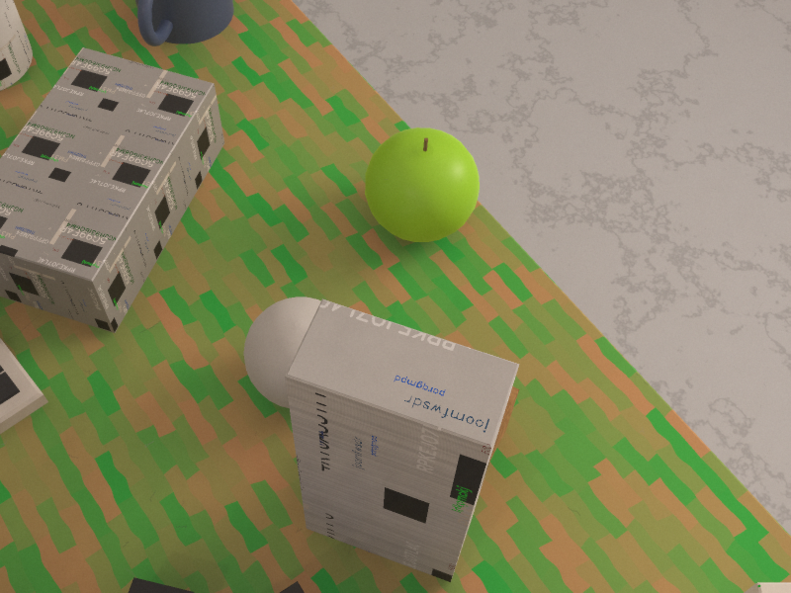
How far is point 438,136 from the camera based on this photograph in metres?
0.61

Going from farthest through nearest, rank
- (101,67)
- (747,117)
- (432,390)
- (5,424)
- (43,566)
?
1. (747,117)
2. (101,67)
3. (5,424)
4. (43,566)
5. (432,390)

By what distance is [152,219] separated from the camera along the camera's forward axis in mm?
604

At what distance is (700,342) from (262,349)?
1.14 m

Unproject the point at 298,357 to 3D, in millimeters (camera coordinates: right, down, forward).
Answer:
(-39, 25, 380)

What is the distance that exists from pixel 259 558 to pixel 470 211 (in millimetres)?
255

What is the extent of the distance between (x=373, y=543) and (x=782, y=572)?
233mm

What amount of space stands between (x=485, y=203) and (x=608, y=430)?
110.5 centimetres

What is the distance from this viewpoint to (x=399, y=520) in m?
0.47

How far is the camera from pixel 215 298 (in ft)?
2.02

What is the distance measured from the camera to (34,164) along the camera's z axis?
59.2 centimetres

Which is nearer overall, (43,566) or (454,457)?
(454,457)

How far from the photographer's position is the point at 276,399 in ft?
1.78

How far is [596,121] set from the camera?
5.790 feet

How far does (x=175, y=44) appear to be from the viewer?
0.74 m

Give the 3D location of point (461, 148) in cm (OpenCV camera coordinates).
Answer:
(4.3, -9.6, 60.9)

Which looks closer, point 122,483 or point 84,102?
point 122,483
